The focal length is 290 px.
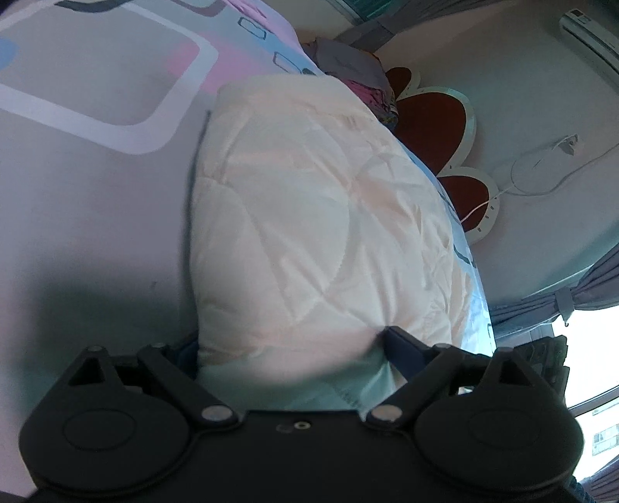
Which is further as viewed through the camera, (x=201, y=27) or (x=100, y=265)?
(x=201, y=27)

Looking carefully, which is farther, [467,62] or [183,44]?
[467,62]

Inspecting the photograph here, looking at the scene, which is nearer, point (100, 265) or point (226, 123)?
point (100, 265)

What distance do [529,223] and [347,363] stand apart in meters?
1.326

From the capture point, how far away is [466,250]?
86.0 centimetres

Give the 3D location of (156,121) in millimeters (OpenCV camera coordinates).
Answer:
(-111, -105, 173)

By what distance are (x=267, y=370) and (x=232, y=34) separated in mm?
443

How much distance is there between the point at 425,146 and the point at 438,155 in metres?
0.104

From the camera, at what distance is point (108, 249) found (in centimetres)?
12.3

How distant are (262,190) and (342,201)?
4.6 cm

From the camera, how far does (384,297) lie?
0.153 m

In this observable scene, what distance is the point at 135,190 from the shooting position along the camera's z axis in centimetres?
14.6

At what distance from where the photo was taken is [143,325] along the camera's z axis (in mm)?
126

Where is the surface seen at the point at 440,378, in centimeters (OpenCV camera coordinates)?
(4.1, 3.5, 7.8)

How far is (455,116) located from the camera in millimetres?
1296

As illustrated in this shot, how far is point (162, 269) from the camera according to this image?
0.474ft

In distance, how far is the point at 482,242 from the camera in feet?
3.787
